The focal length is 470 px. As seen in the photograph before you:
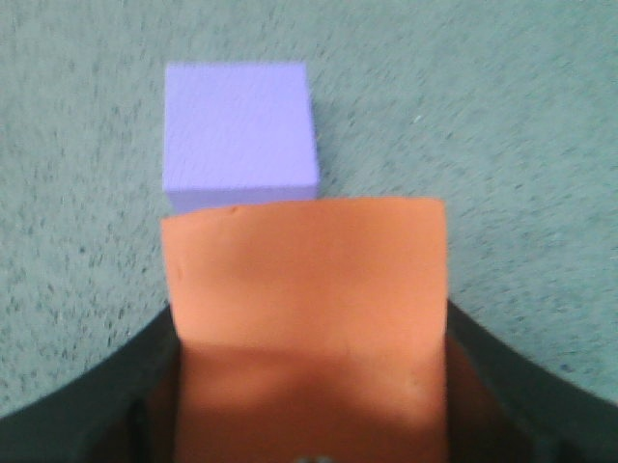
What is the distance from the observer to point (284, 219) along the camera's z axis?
9.1 centimetres

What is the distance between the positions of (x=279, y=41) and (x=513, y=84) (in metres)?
0.143

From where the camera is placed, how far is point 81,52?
27.5cm

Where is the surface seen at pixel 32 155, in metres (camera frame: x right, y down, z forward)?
(-0.144, -0.028, 0.248)

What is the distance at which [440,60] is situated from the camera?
29.1cm

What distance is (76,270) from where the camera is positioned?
8.90 inches

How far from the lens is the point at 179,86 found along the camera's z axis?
20.1cm

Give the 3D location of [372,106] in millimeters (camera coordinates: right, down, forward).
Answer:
(36, -60, 273)

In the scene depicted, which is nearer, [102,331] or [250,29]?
[102,331]

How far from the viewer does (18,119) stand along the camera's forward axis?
0.839 feet

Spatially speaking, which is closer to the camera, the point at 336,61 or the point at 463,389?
the point at 463,389

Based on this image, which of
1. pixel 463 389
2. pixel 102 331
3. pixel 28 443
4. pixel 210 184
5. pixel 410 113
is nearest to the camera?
pixel 28 443

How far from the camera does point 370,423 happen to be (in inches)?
3.49

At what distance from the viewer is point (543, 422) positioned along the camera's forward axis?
66mm

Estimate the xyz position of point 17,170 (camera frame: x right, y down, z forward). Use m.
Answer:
(-0.149, -0.020, 0.244)

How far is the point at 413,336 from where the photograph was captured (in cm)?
9.2

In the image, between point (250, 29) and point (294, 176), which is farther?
point (250, 29)

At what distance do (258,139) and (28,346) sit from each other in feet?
0.453

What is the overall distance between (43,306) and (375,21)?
0.244 meters

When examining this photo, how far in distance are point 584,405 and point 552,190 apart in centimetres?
21.5

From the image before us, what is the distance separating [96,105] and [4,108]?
0.048 m

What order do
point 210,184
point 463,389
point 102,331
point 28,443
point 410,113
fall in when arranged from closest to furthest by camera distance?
point 28,443 < point 463,389 < point 210,184 < point 102,331 < point 410,113

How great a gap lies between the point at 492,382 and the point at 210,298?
52 mm
